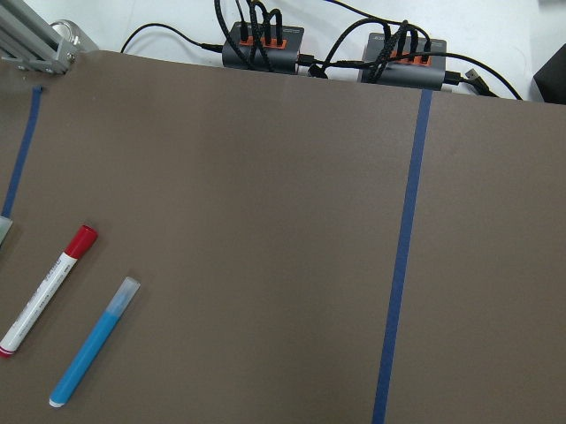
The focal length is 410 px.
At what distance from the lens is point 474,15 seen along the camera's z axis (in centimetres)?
51.2

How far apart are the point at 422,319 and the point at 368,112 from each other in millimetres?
200

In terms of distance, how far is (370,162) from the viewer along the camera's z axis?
390mm

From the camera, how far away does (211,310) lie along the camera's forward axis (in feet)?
1.25

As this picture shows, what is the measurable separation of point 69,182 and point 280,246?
0.756 feet

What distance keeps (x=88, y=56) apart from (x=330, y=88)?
26.3 cm

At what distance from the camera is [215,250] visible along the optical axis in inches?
15.42

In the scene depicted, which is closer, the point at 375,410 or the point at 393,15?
the point at 375,410

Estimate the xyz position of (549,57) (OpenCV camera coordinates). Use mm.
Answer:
(322, -185, 491)

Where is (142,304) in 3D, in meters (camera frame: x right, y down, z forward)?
(-0.134, 0.090, 0.390)

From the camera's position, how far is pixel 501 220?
1.204 feet

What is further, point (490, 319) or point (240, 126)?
point (240, 126)

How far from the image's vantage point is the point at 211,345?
37.6 centimetres

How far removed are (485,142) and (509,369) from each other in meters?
0.20

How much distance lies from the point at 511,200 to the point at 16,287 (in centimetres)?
48.4

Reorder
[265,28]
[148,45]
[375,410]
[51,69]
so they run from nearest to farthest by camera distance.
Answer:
1. [375,410]
2. [51,69]
3. [265,28]
4. [148,45]

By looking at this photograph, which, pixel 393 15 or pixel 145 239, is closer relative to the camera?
pixel 145 239

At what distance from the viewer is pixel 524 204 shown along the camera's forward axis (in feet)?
1.21

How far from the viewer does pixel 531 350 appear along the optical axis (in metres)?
0.34

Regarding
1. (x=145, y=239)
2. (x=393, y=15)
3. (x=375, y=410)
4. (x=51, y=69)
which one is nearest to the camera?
(x=375, y=410)

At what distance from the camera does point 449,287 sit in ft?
1.19

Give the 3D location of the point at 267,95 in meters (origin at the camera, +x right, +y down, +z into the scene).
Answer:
(-0.016, -0.116, 0.414)

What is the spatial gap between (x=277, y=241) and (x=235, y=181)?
73mm
